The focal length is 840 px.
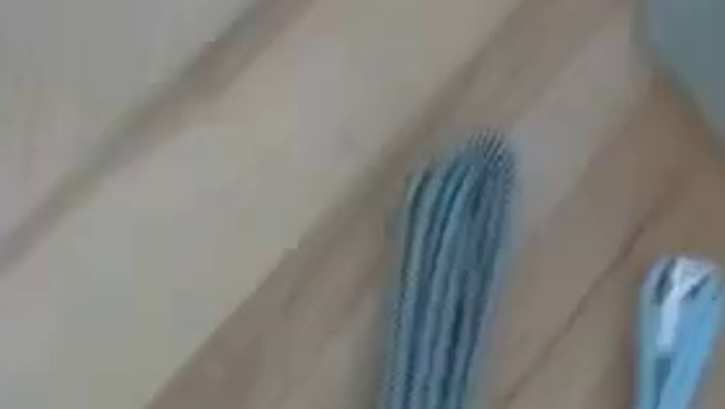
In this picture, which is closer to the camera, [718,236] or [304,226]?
[304,226]

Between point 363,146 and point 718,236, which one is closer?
point 363,146

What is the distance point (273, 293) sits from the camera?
0.214 meters

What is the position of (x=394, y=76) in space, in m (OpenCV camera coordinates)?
(0.010, -0.034, 0.232)

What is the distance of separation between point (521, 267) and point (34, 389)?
0.400 feet

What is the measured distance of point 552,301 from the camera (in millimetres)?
234

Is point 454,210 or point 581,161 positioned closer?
point 454,210

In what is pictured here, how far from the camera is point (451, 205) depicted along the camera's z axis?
219 mm

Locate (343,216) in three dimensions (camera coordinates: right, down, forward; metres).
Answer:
(-0.004, 0.003, 0.222)

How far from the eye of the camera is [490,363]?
0.226m

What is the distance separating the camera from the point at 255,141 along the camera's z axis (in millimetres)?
219

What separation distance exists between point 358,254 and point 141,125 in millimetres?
58

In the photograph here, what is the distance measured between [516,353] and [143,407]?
95 millimetres

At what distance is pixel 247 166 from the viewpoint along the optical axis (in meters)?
0.218

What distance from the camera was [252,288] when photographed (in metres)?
0.213

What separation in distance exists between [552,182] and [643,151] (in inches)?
1.34

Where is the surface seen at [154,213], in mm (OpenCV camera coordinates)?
(-47, 3, 210)

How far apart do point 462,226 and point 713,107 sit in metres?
0.091

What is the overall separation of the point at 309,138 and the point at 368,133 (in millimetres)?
16

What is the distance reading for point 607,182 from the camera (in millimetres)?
245

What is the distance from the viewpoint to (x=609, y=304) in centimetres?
23.9
